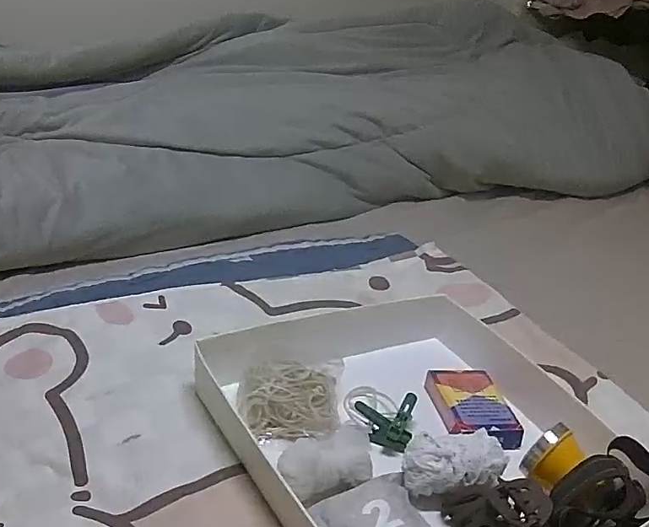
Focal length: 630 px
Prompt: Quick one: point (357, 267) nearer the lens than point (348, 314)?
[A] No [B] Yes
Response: A

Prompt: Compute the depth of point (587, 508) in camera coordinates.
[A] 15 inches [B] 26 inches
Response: A

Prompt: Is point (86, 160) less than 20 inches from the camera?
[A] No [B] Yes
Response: A

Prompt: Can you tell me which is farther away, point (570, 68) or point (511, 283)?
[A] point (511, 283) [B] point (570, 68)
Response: B

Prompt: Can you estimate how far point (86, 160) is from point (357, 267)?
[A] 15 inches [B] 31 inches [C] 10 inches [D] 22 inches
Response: A

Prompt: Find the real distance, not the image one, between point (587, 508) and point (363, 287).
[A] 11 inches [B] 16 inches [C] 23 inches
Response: B

